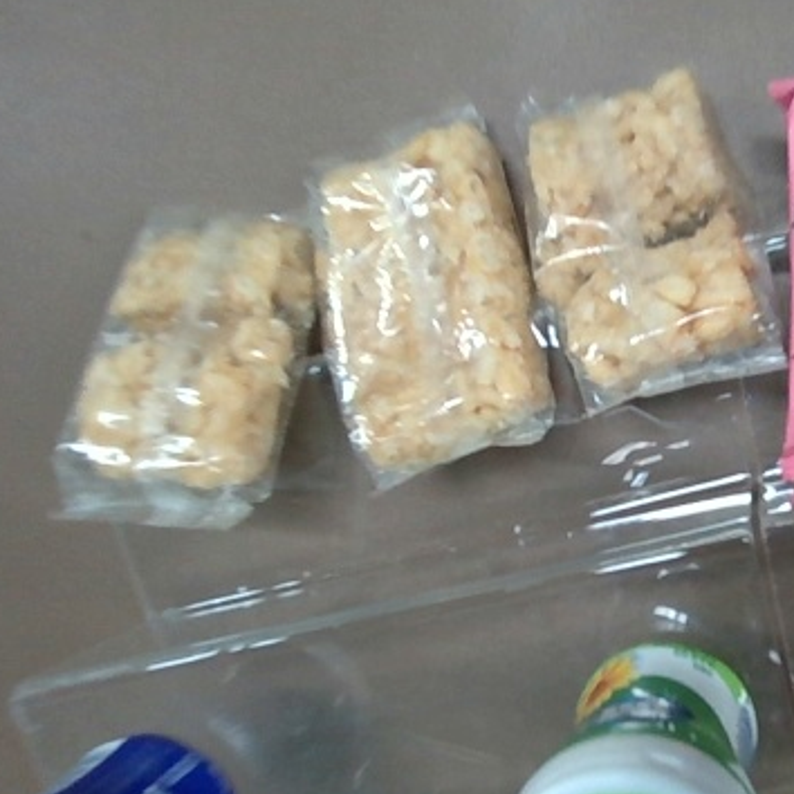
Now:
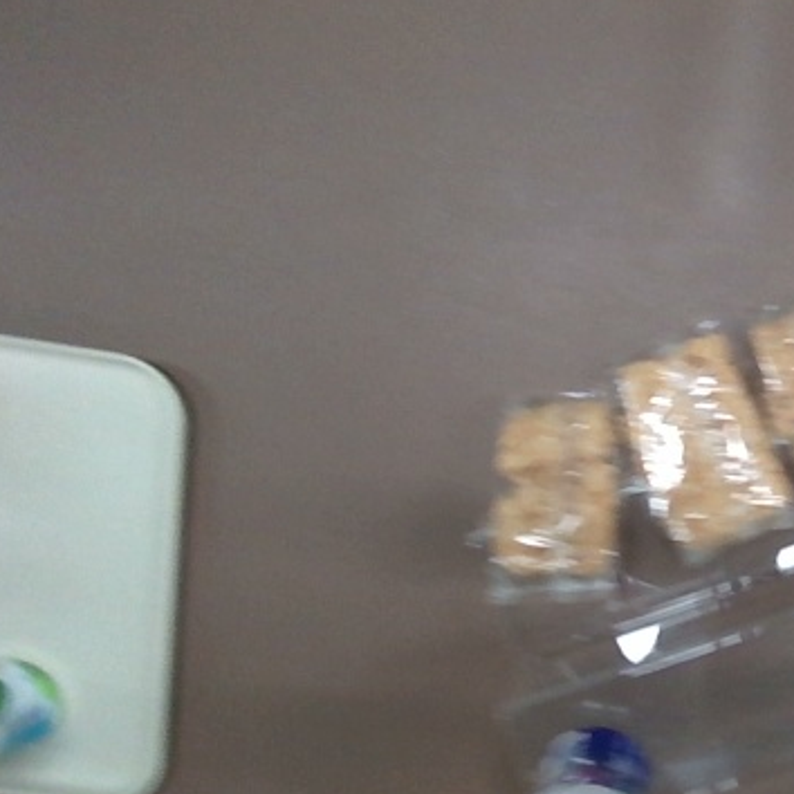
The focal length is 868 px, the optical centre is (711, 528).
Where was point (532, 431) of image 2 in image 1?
[176, 260]
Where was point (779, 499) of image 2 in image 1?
[515, 396]
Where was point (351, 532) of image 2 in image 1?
out of view
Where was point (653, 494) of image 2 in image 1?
[340, 372]
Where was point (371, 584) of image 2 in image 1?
out of view
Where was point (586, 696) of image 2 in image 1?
[270, 678]
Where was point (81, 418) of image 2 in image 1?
out of view
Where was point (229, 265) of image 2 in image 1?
out of view
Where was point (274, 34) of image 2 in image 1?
out of view
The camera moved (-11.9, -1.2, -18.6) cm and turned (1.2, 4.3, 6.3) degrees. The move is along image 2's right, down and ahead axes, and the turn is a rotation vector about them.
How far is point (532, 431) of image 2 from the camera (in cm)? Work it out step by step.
Match in image 1: (176, 260)
Lens distortion: too large to triangulate
Depth ≈ 46.6 cm
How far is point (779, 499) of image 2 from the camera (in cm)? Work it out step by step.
Match in image 1: (515, 396)
Lens distortion: small
Corrected for the turn = (515, 396) rotated by (-1.2, -4.3, -6.3) degrees = (433, 438)
Parallax in x = 433 - 779 = -346 px
Pixels from centre = 433 - 711 = -278 px
Depth = (focal length * move right - pixels from centre * move ahead) / parallax = (868 * (-11.9) - (-278) * (-18.6)) / (-346) = (-10329.2 - 5170.8) / (-346) = -15500 / (-346) = 44.8 cm
